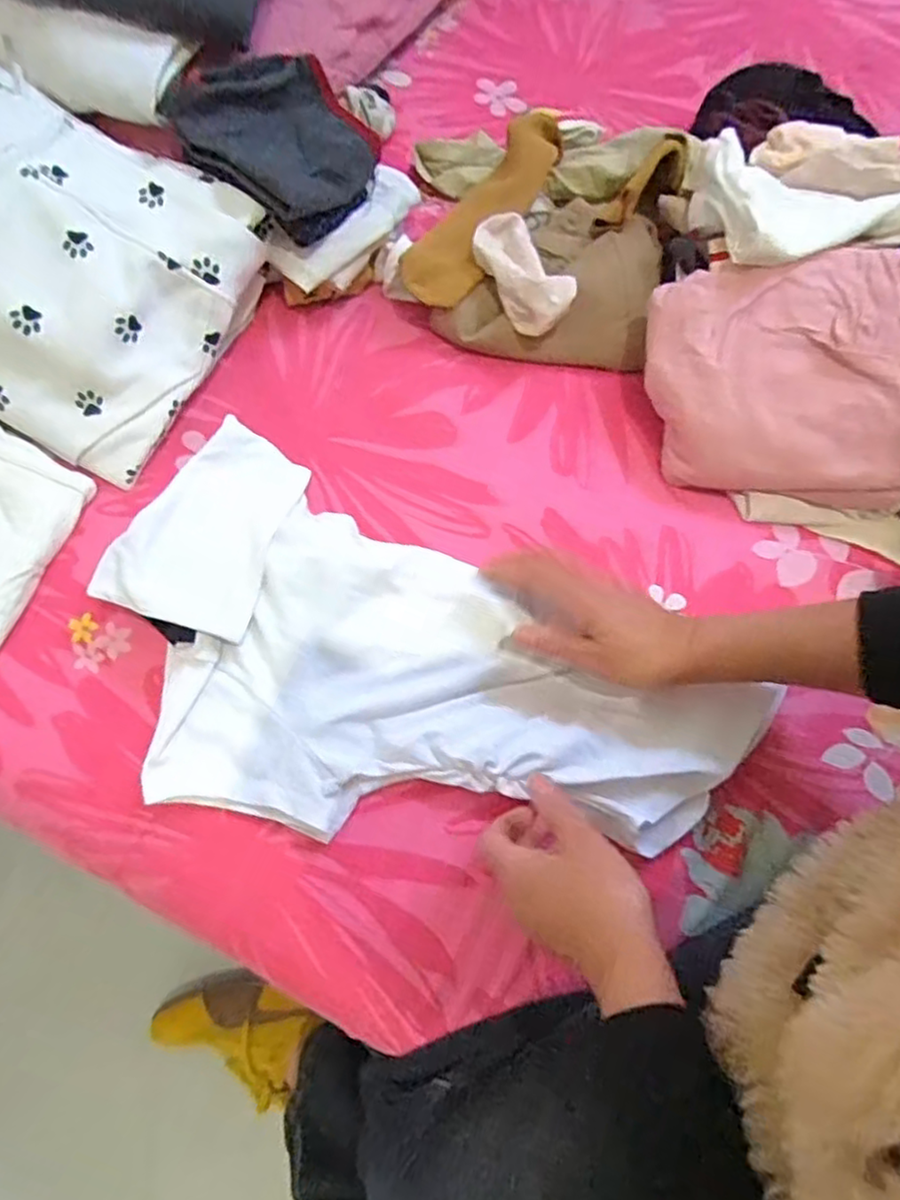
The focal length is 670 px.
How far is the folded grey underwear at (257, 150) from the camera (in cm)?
57.7
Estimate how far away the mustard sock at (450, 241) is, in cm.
64.3
